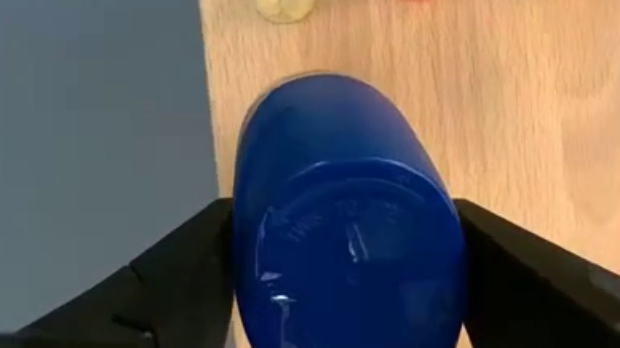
Depth reading at point column 264, row 2?
0.157 metres
Depth to point column 465, row 187, please.
0.176 metres
Which of point column 451, row 312 and point column 430, row 88 is at the greater distance from the camera?
Point column 430, row 88
For this image, determine the depth of point column 456, row 144.
0.175 metres
Depth estimate for point column 574, row 187, please.
0.176 metres
i need the depth for point column 411, row 243
0.084 metres
Report the point-to-point distance between point column 456, row 144 and point column 451, row 312.
0.098 metres
